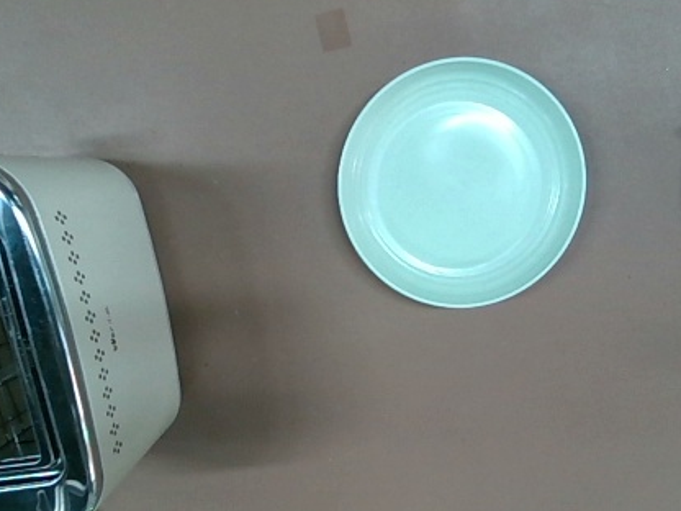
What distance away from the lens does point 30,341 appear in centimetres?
39.0

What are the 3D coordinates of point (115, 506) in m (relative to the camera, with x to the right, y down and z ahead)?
(-0.215, 0.241, 0.602)

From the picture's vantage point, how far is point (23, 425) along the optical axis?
418 mm

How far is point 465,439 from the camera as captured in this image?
1.848 ft

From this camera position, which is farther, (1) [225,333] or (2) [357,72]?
(1) [225,333]

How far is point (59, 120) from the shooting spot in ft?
1.82

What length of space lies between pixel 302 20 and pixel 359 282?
0.22 m

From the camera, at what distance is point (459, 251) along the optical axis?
532 millimetres

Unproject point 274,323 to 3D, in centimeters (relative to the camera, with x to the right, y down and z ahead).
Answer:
(-5.8, 6.1, 56.3)

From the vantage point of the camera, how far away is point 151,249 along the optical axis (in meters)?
0.54

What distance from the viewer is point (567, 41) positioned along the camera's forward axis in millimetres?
511

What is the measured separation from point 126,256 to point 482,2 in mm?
342

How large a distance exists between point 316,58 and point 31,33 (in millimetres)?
237

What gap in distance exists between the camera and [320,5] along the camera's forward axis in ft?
1.72

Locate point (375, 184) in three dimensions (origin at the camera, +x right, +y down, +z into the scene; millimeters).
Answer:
(30, -58, 527)

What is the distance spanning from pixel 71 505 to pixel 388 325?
0.28 m

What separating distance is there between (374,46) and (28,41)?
0.29m

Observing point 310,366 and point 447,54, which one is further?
point 310,366

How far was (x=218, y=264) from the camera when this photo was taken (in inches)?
22.07

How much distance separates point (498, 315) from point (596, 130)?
6.84 inches

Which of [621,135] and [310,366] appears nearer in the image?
[621,135]
